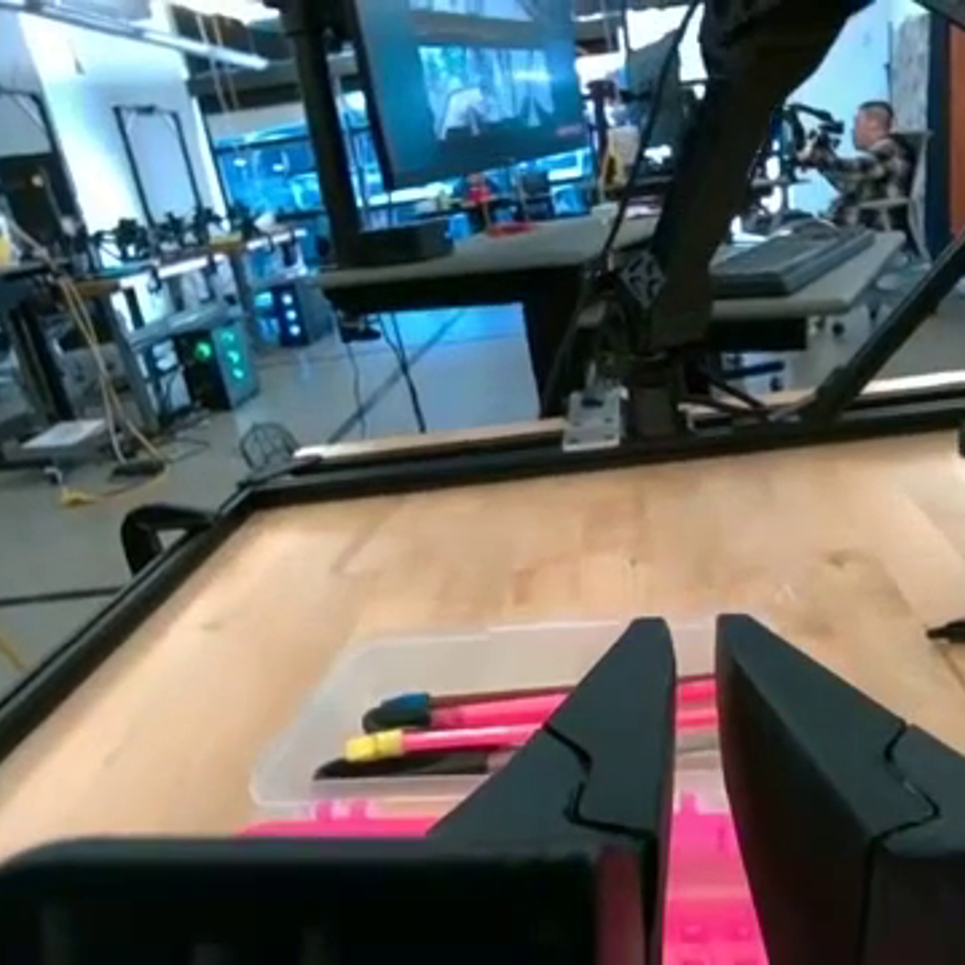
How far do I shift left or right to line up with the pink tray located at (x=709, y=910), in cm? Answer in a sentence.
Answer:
That's 2.6 cm right.
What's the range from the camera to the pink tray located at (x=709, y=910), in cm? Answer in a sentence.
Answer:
It's roughly 30.1 cm from the lens.
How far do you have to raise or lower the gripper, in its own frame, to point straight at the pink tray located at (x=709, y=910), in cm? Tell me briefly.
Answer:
Approximately 18.4 cm down.
